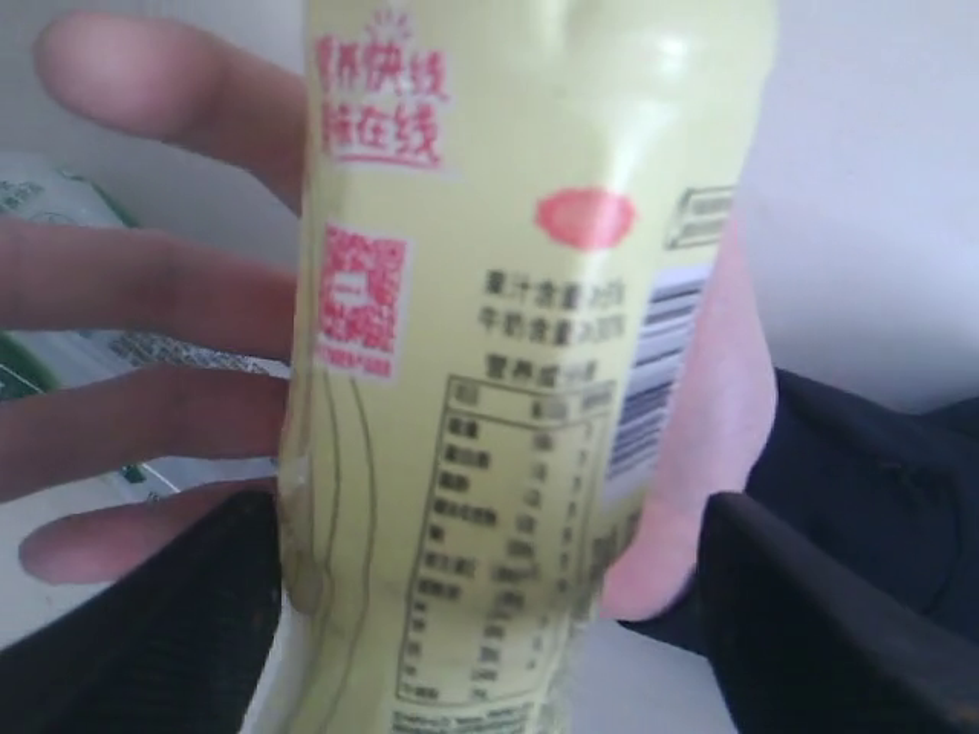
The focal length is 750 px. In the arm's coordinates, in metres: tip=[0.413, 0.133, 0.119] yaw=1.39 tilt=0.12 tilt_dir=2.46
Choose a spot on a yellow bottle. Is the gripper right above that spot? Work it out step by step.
Yellow bottle: at (525, 161)
Going straight down, the gripper lands at: (484, 537)
Gap right in the picture: about 0.001 m
Gap up in the picture: about 0.059 m
Picture right, in the arm's axes = (cos(yaw), sin(yaw)) = (cos(1.39), sin(1.39)) = (0.180, 0.984)
Picture up, in the arm's axes = (-sin(yaw), cos(yaw)) = (-0.984, 0.180)
Move = gap right * picture right + gap up * picture up = 0.001 * (0.180, 0.984) + 0.059 * (-0.984, 0.180) = (-0.058, 0.012) m
Target = tip + move = (0.413, 0.133) + (-0.058, 0.012) = (0.355, 0.145) m
Length of the move = sqrt((-0.058)^2 + 0.012^2) = 0.059 m
Lined up (within 0.02 m)? 0.059 >= 0.02, so no
